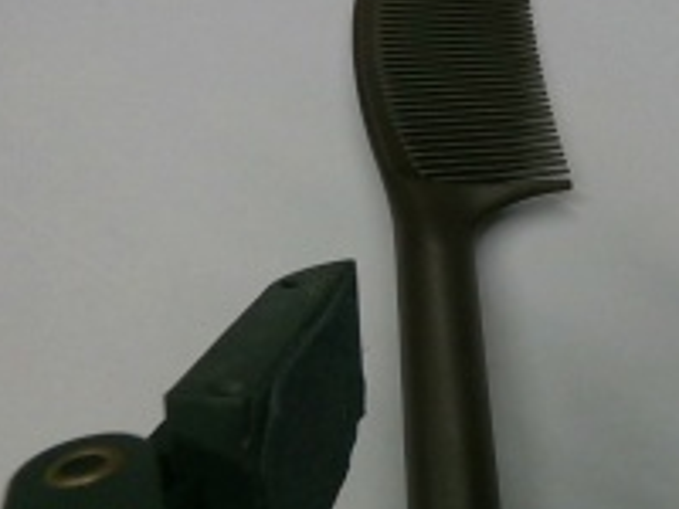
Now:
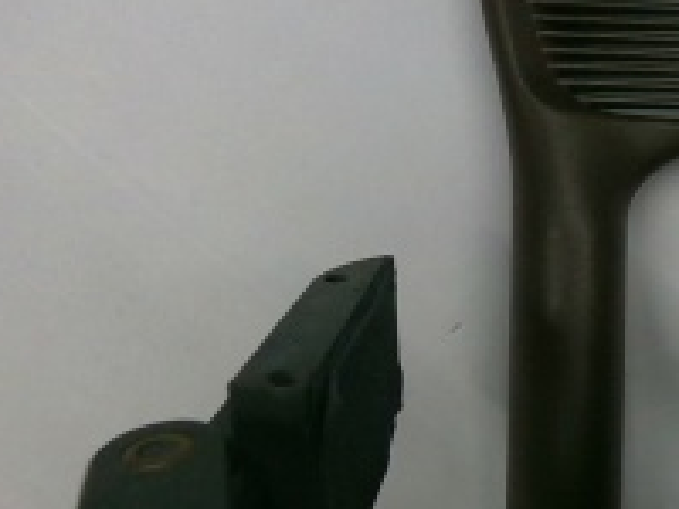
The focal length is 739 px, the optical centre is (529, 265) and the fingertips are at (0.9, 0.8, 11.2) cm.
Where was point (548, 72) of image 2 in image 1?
[405, 151]
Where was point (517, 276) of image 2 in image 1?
[403, 311]
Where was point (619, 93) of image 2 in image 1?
[455, 162]
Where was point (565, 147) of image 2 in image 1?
[424, 203]
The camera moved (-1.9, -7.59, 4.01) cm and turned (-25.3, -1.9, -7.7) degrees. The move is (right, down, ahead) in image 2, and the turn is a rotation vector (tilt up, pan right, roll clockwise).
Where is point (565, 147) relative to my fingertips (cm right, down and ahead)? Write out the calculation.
Same point in image 1: (424, 203)
Lens distortion: small
With the camera's turn undone = (424, 203) rotated by (25.3, 1.9, 7.7) degrees = (470, -176)
Shift in y = -176 - 147 = -323 px
Pixels from centre = -176 - 265 = -441 px
Depth = (focal length · move down - pixels from centre · move ahead) / shift = (739 · (-7.59) - (-441) · 4.01) / (-323) = (-5609.01 - (-1768.41)) / (-323) = -3840.6 / (-323) = 11.9 cm
Right of the camera = (x - centre x) · depth / focal length = (565 - 529) · 11.9 / 739 = 0.6 cm
Down from the camera = (y - centre y) · depth / focal length = (147 - 265) · 11.9 / 739 = -1.9 cm
Offset = (right, down, depth) - fingertips = (0.6, -1.9, 11.9) - (0.9, 0.8, 11.2) = (-0.3, -2.7, 0.7) cm
Between the fingers? no
